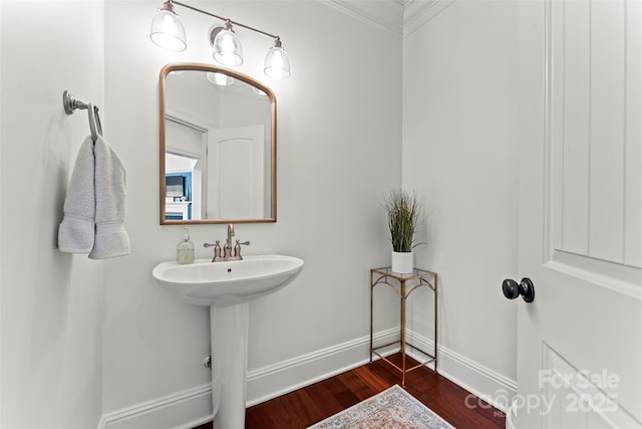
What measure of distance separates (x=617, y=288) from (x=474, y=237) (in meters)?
1.29

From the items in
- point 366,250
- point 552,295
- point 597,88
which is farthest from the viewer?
point 366,250

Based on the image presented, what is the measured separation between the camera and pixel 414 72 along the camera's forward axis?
208 cm

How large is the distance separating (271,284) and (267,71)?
1.16 meters

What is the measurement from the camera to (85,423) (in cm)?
100

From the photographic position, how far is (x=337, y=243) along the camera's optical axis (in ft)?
6.17

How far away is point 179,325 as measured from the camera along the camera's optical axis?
140cm

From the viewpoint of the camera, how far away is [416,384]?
1.74m

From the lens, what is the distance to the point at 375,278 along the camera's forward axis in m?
2.03

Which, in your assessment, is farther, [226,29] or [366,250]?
[366,250]

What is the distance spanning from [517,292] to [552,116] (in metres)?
0.43

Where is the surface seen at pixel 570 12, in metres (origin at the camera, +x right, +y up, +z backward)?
(0.52, 0.42, -0.59)

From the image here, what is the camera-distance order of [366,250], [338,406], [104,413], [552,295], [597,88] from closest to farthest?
[597,88]
[552,295]
[104,413]
[338,406]
[366,250]

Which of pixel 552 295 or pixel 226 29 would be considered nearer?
pixel 552 295

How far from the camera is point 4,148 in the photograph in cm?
51

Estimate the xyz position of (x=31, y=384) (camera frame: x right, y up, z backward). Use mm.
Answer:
(-624, -366, -608)

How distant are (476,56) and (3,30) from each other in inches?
77.8

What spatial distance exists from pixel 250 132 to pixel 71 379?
1.27m

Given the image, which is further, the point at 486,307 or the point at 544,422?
the point at 486,307

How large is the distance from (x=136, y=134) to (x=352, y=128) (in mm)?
1264

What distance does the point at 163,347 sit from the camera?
53.7 inches

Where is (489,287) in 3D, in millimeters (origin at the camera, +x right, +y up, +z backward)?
(955, -416, -1602)

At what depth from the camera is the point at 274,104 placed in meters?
1.62
